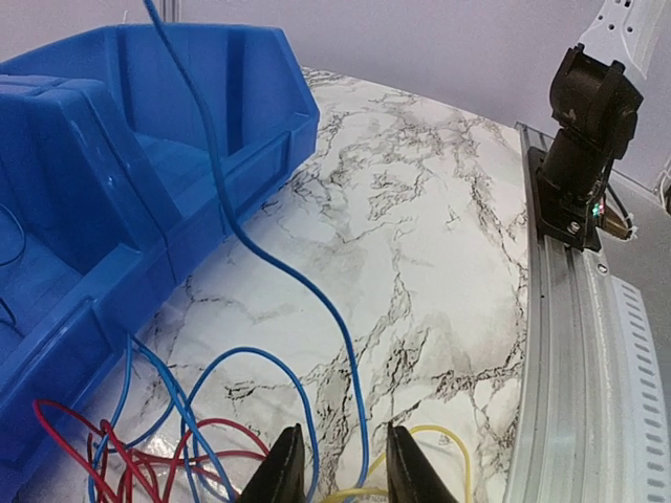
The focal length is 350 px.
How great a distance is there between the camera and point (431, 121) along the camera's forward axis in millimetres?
408

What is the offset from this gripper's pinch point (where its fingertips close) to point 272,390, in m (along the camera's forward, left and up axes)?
(0.056, 0.032, -0.006)

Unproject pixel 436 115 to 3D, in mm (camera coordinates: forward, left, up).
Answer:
(426, -124, 186)

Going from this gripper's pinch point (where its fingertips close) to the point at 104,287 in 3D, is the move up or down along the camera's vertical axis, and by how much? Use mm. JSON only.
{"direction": "up", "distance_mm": 43}

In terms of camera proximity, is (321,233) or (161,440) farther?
(321,233)

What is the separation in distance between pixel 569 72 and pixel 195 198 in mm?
321

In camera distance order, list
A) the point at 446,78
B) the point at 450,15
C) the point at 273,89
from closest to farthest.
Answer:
the point at 273,89
the point at 450,15
the point at 446,78

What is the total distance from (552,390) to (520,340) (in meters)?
0.04

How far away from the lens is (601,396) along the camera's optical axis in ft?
0.54

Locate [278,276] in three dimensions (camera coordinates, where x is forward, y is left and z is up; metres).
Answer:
(0.197, 0.036, -0.010)

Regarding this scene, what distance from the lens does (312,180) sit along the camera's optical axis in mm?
271

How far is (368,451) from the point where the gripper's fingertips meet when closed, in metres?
0.05

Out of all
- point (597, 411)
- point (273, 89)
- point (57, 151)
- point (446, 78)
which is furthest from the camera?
point (446, 78)

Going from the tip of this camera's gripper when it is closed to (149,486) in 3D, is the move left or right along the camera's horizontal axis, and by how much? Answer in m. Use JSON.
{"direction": "left", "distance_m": 0.076}

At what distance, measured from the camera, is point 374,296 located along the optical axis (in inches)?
7.73

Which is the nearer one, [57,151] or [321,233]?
[57,151]

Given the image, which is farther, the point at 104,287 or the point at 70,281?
the point at 70,281

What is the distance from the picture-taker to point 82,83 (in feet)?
0.33

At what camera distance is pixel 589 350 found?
0.19 meters

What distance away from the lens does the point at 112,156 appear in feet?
0.36

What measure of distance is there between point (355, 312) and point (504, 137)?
0.36 metres

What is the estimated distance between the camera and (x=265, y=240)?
0.709ft

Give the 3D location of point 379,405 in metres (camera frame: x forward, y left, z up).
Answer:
(0.150, -0.017, -0.066)

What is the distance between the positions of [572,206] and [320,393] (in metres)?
0.29

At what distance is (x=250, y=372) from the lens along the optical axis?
0.15 m

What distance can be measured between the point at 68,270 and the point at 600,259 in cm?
40.9

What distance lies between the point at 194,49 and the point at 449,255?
0.794ft
